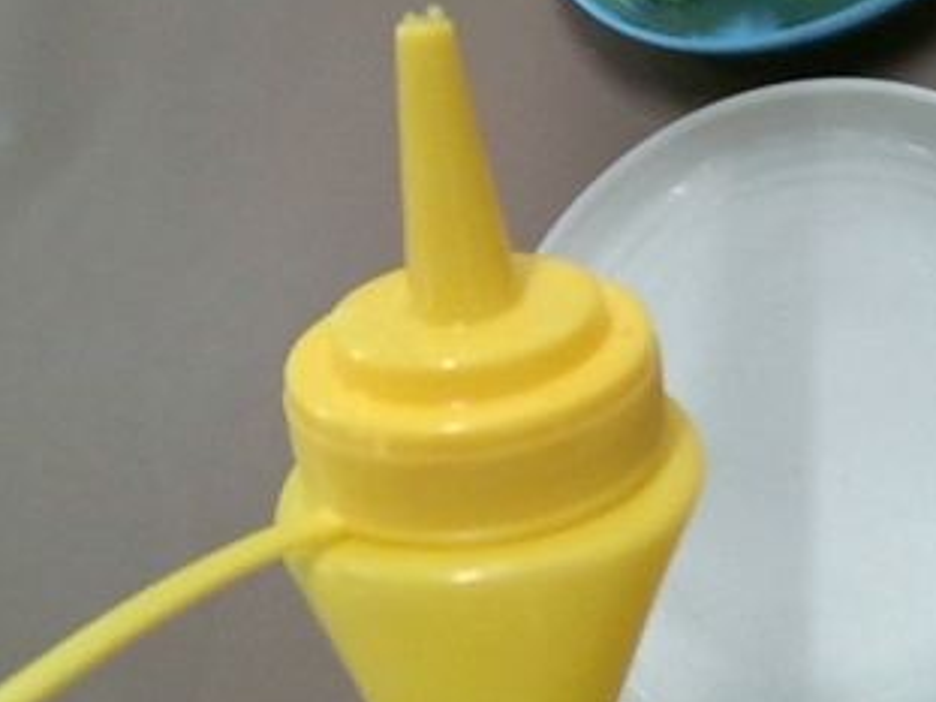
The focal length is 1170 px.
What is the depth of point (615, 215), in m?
0.37
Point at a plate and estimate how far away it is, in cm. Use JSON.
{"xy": [910, 341], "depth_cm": 33.1}
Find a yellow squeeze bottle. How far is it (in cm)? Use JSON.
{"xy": [495, 447], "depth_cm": 10.1}
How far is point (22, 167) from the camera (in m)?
0.56
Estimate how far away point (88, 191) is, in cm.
53.4
